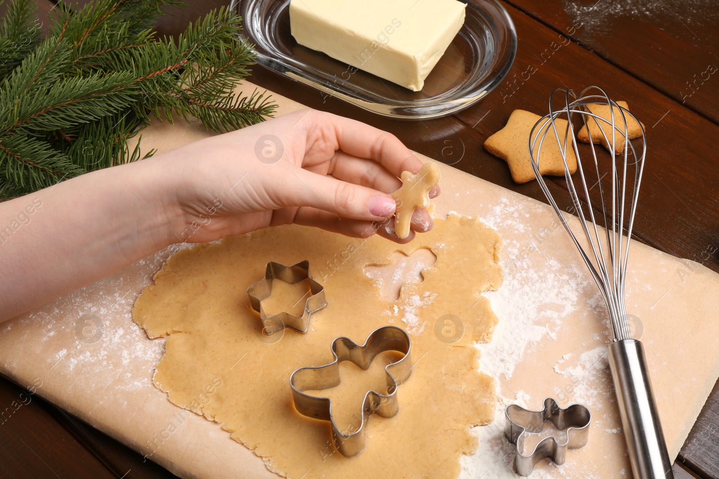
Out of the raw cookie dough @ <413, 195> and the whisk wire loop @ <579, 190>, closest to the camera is the raw cookie dough.
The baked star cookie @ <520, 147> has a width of 5.3 cm.
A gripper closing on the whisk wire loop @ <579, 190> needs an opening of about 5.3 cm.
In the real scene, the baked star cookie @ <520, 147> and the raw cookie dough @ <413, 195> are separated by 10.1 cm, point to point.
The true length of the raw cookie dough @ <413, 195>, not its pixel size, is 3.9 cm.
